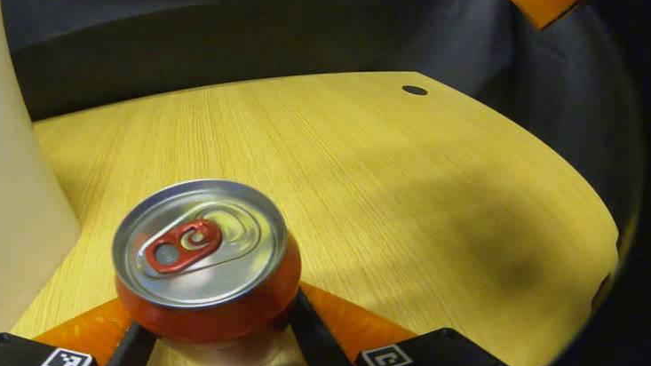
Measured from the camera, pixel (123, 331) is 7.5cm away.
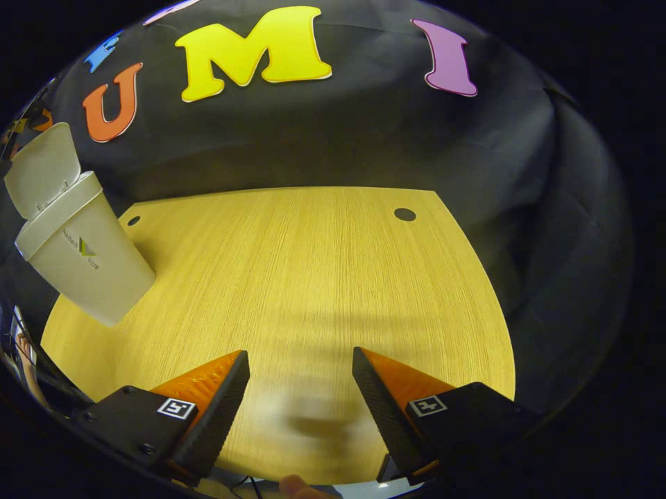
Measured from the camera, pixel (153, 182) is 50.3cm away.
